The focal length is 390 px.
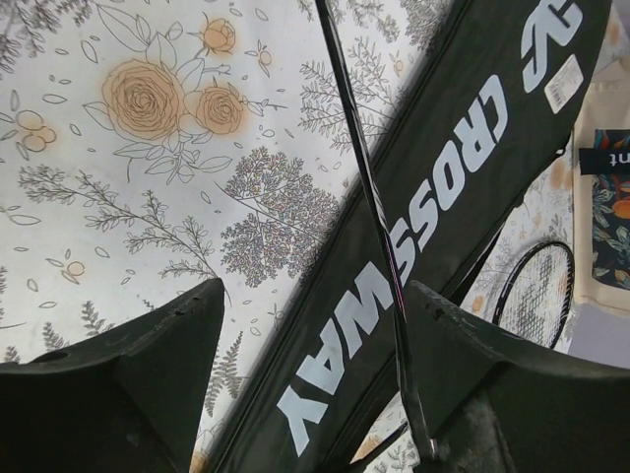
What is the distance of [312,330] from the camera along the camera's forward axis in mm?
287

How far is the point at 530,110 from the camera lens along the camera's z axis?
0.392 m

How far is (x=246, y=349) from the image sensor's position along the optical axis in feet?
0.861

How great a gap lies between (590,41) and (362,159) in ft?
1.141

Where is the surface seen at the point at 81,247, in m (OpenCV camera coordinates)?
(-0.119, 0.004, 0.193)

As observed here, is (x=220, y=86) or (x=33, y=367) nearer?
(x=33, y=367)

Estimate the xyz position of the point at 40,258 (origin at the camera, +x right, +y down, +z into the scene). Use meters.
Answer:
(-0.133, 0.009, 0.183)

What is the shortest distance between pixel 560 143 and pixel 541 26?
0.420ft

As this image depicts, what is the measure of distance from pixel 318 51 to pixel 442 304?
0.199 meters

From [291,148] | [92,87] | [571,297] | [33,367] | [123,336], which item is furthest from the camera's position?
[571,297]

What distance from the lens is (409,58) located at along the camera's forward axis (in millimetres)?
299

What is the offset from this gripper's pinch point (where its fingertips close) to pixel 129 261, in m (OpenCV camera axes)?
(-0.100, -0.008, 0.058)

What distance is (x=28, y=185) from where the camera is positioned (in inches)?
6.89

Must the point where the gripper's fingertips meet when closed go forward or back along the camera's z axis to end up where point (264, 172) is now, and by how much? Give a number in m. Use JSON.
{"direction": "forward", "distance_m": 0.096}

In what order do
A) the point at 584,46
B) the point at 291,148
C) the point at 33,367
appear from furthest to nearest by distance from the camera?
the point at 584,46 > the point at 291,148 > the point at 33,367

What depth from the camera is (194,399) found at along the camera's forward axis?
0.115 meters

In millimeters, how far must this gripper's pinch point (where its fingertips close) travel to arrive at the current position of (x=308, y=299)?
125

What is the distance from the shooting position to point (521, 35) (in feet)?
1.193

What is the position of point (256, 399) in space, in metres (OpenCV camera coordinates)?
(-0.042, 0.111, 0.266)

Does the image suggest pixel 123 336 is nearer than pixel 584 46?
Yes

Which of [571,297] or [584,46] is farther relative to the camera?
[571,297]

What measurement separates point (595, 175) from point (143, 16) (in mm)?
551

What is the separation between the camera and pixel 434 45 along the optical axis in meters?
0.306

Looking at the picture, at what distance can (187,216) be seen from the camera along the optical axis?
8.71 inches

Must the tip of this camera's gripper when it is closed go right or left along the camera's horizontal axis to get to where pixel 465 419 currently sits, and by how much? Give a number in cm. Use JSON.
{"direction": "right", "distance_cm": 3.6}

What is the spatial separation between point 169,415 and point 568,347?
28.72 inches

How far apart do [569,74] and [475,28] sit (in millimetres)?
171
